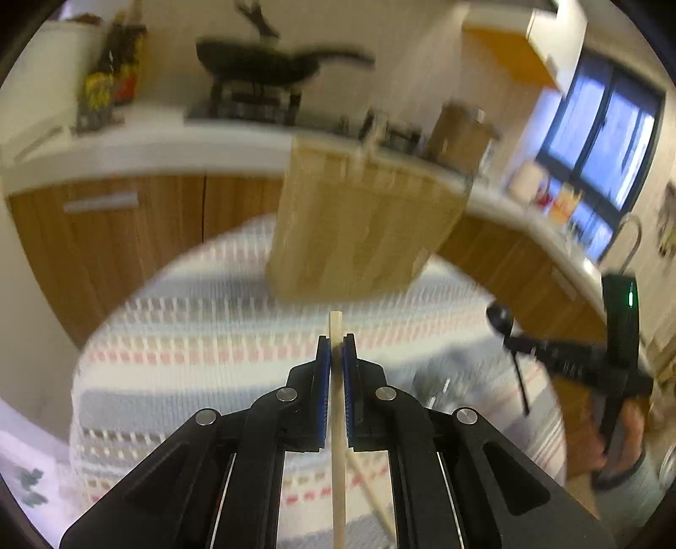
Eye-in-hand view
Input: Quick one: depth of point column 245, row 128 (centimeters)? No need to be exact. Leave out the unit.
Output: 34
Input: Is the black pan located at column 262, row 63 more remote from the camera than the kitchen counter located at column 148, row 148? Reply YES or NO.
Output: YES.
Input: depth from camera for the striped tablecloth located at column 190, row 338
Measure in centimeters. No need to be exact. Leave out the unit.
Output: 20
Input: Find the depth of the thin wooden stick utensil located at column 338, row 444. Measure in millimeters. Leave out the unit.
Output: 109
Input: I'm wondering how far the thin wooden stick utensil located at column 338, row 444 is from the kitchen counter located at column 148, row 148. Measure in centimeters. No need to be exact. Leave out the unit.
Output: 37
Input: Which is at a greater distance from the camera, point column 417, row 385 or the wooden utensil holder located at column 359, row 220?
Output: point column 417, row 385
